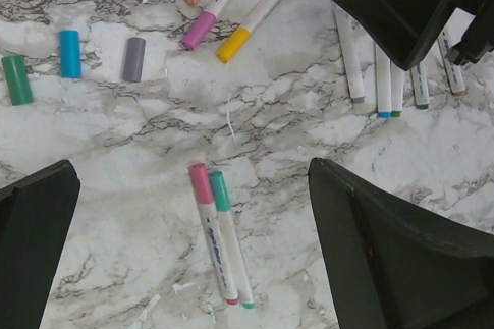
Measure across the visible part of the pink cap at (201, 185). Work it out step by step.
True size: about 3.3 cm
Opposite edges: (196, 164), (206, 204)
Size in the image = sqrt((206 - 196)^2 + (204 - 164)^2) = 41 px
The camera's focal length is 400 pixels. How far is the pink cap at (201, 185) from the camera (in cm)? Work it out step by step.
Depth = focal length * true size / size in the image = 400 * 3.3 / 41 = 32.2 cm
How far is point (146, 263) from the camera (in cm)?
29.9
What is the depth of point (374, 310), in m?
0.093
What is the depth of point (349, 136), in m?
0.393
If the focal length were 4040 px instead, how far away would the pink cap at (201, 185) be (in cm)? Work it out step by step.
Depth = focal length * true size / size in the image = 4040 * 3.3 / 41 = 325.2 cm
